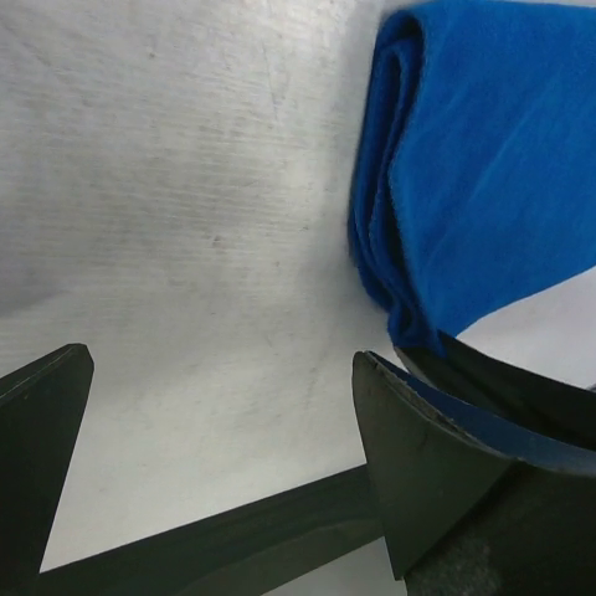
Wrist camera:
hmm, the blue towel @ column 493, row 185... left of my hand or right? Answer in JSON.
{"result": "right"}
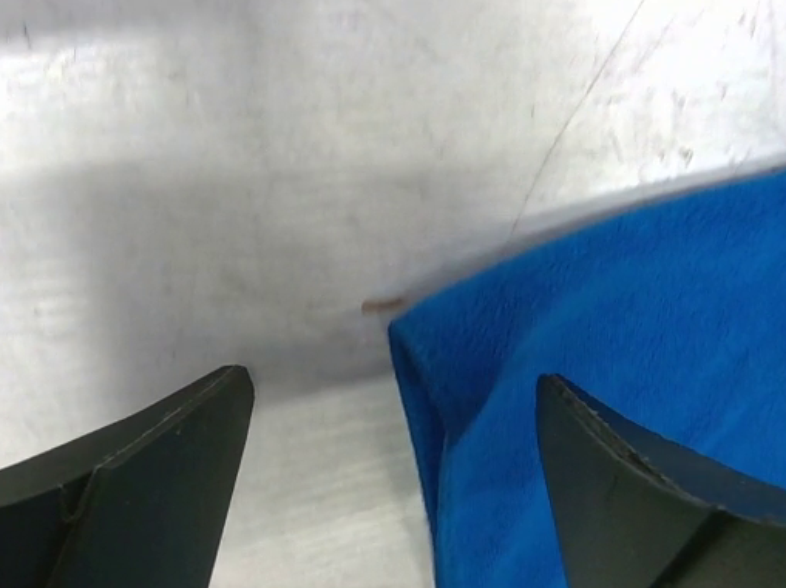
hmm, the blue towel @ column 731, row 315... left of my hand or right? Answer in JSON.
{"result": "right"}
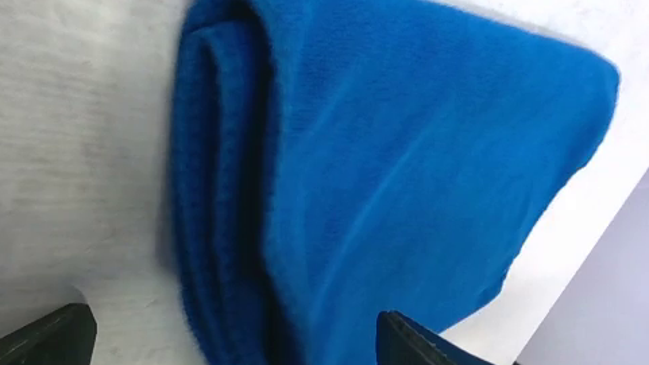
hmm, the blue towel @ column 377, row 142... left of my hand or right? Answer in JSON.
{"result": "right"}
